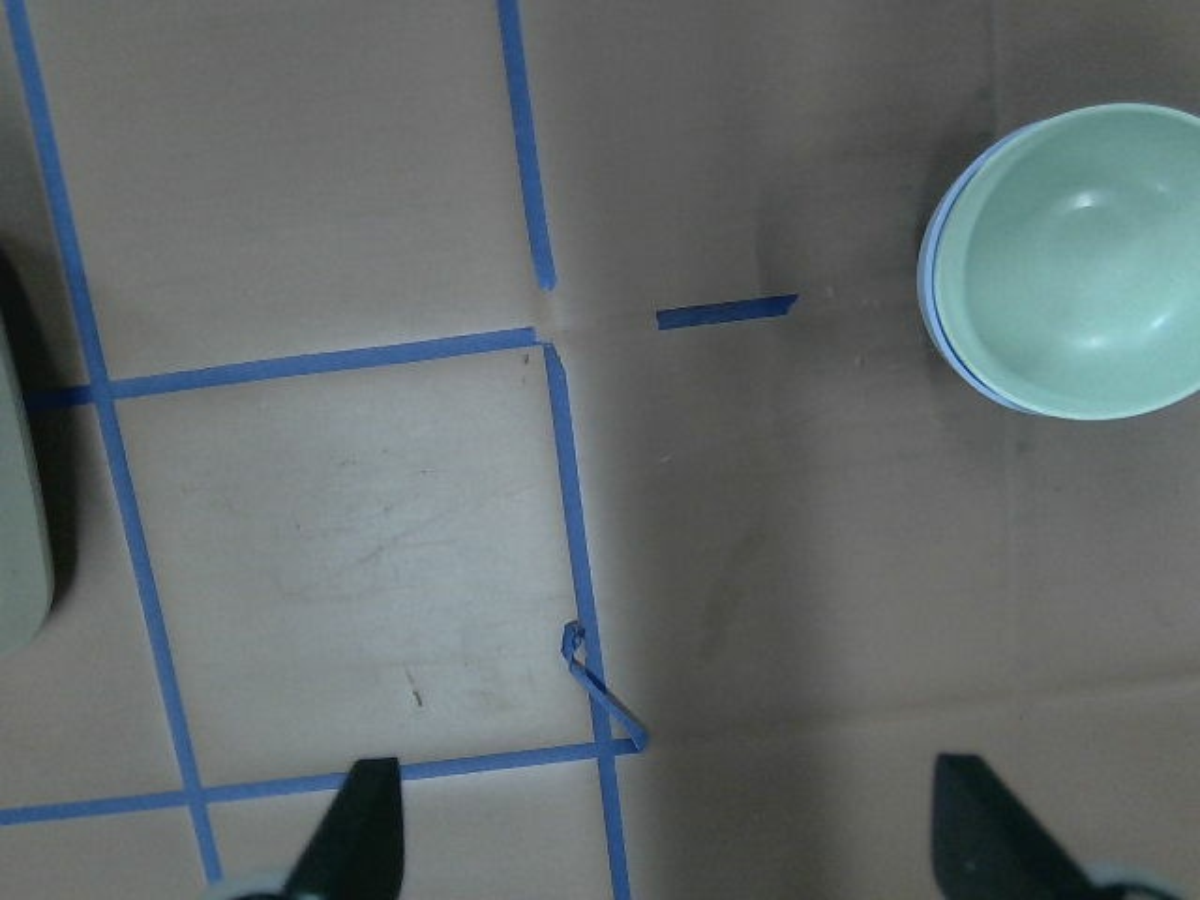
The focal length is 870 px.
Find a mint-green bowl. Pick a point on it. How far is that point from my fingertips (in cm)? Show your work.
Where the fingertips would meet: pixel (672, 764), depth ≈ 16.0 cm
Mint-green bowl: pixel (1069, 252), depth ≈ 43.6 cm
Ahead = object depth − fingertip depth = 43.6 − 16.0 = 27.6 cm
Right of the fingertips ≈ 22.0 cm
Down from the fingertips ≈ -15.7 cm
Total distance = √(ahead² + right² + down²) = √(27.6² + 22.0² + (-15.7)²) = 38.6 cm
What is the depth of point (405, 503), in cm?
47.2
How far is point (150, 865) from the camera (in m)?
0.513
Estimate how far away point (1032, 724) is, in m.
0.501
